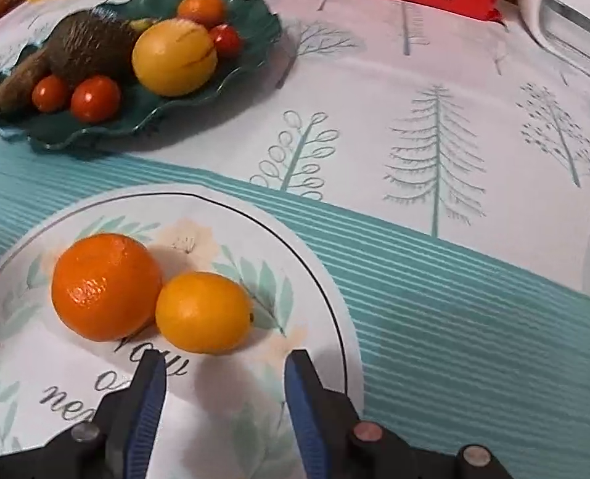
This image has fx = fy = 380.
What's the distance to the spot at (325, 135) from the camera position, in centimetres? 21.9 centimetres
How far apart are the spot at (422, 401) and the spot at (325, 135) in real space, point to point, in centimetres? 15.4 centimetres
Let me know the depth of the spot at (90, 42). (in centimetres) 19.8 centimetres
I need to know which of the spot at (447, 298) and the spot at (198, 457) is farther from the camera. the spot at (447, 298)
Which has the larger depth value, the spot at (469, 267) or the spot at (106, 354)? the spot at (469, 267)
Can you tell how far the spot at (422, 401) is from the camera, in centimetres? 13.9 centimetres
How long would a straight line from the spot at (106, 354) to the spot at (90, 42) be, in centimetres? 19.9 centimetres
